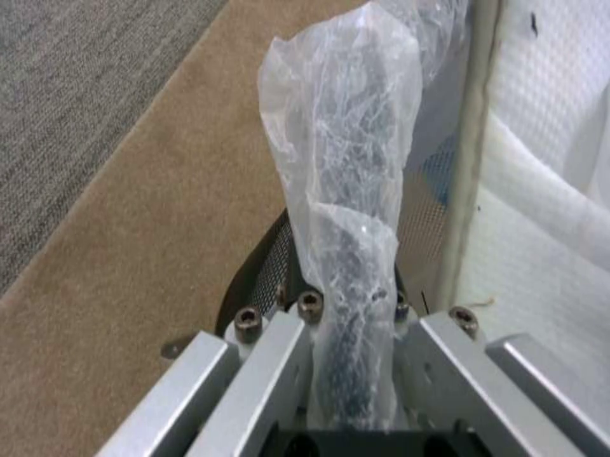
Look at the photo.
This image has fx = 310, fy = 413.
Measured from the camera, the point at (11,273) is 33.4 cm away.
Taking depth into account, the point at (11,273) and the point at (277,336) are 40.3 cm apart.
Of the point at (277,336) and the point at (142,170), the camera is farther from the point at (142,170).
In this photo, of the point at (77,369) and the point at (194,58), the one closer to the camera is the point at (77,369).
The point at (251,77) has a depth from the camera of 53.3 cm.
